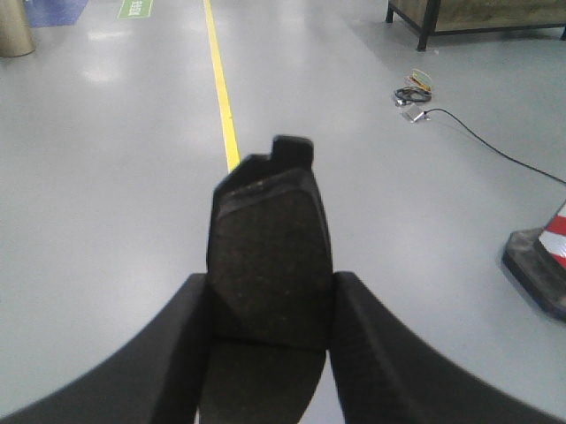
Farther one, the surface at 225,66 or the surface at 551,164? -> surface at 225,66
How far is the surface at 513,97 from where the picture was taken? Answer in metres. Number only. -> 2.34
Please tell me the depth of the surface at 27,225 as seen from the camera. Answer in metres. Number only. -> 1.61
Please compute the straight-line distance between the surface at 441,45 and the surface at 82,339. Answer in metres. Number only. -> 2.77
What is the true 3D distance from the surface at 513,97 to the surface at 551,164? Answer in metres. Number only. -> 0.62
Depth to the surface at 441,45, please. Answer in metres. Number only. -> 2.94
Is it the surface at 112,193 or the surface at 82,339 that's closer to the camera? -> surface at 82,339
